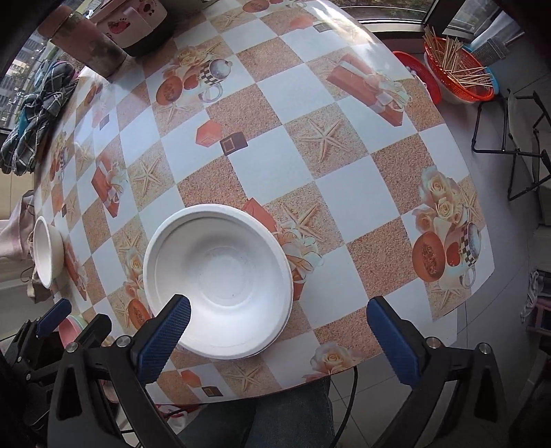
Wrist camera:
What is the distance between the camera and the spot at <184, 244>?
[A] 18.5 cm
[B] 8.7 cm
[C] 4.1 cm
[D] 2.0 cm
A
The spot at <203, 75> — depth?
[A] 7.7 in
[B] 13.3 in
A
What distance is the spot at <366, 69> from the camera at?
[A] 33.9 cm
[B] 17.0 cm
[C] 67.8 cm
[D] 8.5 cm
B
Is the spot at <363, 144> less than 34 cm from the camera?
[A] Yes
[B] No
A
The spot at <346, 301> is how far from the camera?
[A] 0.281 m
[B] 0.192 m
B
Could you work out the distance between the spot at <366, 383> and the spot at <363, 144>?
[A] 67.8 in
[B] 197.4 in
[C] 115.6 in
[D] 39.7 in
D
